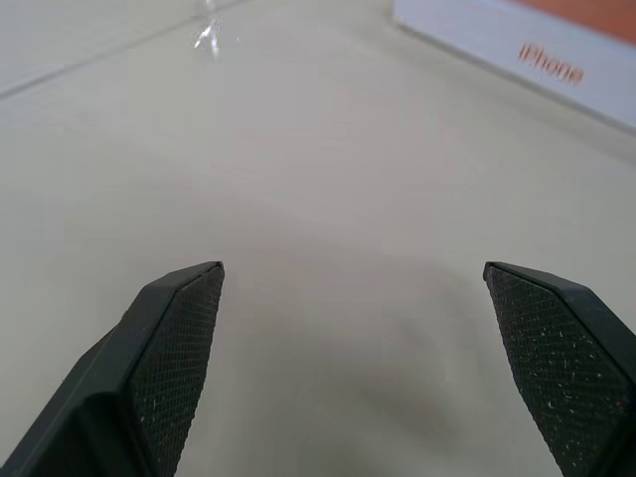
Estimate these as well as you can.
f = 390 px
Q: How far from the camera would you say point (134, 442) is? Use mm. Roughly is fine.
A: 58
Q: Work out how far point (480, 75) is from point (543, 324). Use mm. Roughly is fine.
A: 162
Q: From the viewpoint of this shot, is point (543, 324) under 200 millimetres away? (yes/no)
A: yes
Q: please estimate depth for point (587, 396)
Use mm. Roughly is fine.
A: 63
Q: How far from the camera would you say point (552, 425) is? Use mm. Roughly is fine.
A: 72
Q: What is the distance between point (552, 425) and point (134, 442), measured point to point? Use mm. Roughly is fine.
A: 72
